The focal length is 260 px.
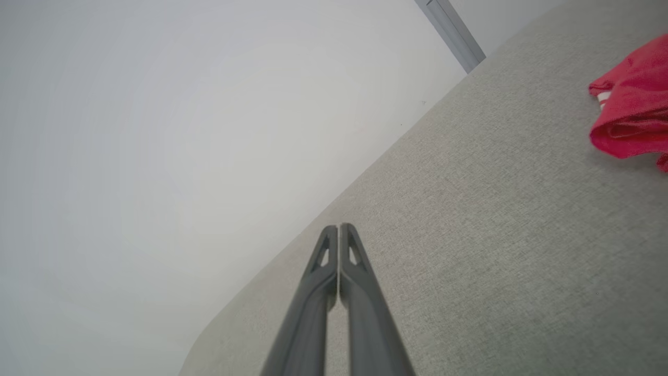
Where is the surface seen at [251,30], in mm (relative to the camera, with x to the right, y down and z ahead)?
(-144, -285, 452)

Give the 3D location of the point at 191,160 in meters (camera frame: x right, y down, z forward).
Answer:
(-0.283, -0.056, 0.514)

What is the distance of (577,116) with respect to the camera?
19.6cm

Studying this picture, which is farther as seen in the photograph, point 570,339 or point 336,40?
point 336,40

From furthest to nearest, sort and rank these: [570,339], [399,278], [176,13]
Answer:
[176,13]
[399,278]
[570,339]

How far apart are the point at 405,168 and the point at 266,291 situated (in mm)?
309

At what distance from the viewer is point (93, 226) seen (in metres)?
0.534

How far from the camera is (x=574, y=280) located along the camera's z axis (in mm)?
142

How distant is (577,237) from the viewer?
0.498ft

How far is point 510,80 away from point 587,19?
98 mm

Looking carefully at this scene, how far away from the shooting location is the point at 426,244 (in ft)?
0.770

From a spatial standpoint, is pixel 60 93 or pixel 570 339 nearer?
pixel 570 339

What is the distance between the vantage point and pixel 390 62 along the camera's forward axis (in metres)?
0.513

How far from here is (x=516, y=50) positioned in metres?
0.325

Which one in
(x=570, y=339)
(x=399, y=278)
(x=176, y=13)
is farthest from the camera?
(x=176, y=13)

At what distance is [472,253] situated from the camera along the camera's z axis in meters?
0.197

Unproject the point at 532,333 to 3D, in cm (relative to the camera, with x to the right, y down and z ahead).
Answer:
(11.7, 8.5, 14.4)

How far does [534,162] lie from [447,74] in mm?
415

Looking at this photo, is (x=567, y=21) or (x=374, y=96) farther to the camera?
(x=374, y=96)

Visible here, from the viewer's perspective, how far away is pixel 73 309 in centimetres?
60.0

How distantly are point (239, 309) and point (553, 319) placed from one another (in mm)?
504

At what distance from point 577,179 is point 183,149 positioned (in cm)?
57.5

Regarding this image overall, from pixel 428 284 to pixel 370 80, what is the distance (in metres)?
0.428
